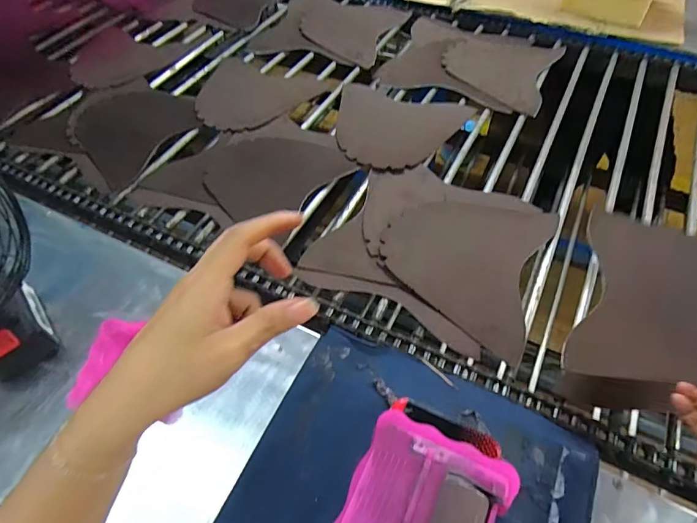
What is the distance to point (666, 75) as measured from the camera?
0.869 meters

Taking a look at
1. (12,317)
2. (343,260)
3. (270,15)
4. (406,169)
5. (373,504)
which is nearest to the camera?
(373,504)

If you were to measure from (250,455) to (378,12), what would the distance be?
0.994 meters

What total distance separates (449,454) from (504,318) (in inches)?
10.32

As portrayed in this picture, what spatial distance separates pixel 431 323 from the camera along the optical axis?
55.2 cm

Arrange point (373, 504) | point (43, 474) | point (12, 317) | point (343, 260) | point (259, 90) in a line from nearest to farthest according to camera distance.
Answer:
1. point (43, 474)
2. point (373, 504)
3. point (12, 317)
4. point (343, 260)
5. point (259, 90)

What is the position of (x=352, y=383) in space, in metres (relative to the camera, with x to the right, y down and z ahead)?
(0.004, 0.133, 0.483)

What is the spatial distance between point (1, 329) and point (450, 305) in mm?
503

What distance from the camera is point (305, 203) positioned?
0.675 metres

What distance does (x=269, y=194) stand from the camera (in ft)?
2.431

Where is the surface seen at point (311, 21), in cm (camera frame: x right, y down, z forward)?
(-8.4, -54.4, 100.3)

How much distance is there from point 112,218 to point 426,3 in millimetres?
852

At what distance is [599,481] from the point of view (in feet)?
1.405

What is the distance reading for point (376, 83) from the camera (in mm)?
874

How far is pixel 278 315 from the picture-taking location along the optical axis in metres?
0.263

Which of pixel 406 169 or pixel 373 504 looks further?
pixel 406 169

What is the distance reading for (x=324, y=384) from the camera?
48.3 cm

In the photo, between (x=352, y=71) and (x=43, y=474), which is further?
(x=352, y=71)

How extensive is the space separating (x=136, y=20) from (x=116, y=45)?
15.3cm

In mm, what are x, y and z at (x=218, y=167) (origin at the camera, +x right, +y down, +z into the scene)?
(-208, -150, 704)

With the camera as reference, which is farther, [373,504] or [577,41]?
[577,41]

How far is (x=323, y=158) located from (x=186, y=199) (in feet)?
0.775

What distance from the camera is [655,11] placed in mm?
943
